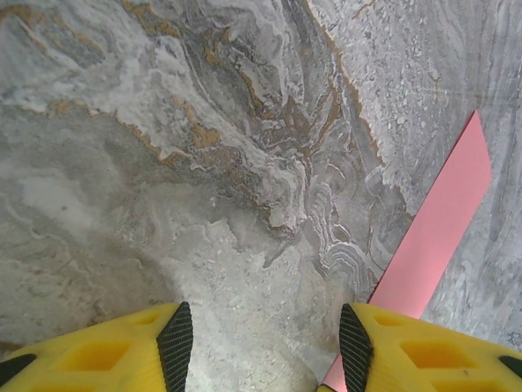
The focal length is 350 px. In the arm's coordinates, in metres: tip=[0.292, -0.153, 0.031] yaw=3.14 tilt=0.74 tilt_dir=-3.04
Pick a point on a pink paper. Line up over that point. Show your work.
Pink paper: at (408, 284)
Spot straight below the gripper: (222, 287)
Offset right in the picture ≈ 0.140 m
Offset up in the picture ≈ -0.069 m
Picture right, in the arm's axes = (cos(yaw), sin(yaw)) = (cos(3.14), sin(3.14)) = (-1.000, 0.002)
Picture up, in the arm's axes = (-sin(yaw), cos(yaw)) = (-0.002, -1.000)
Move = offset right × picture right + offset up × picture up = 0.140 × (-1.000, 0.002) + (-0.069) × (-0.002, -1.000) = (-0.140, 0.069) m
New position = tip + move = (0.292, -0.153) + (-0.140, 0.069) = (0.152, -0.084) m
Distance to move = √((-0.140)² + 0.069²) = 0.156 m
Already lined up (within 0.02 m)? 0.156 ≥ 0.02, so no
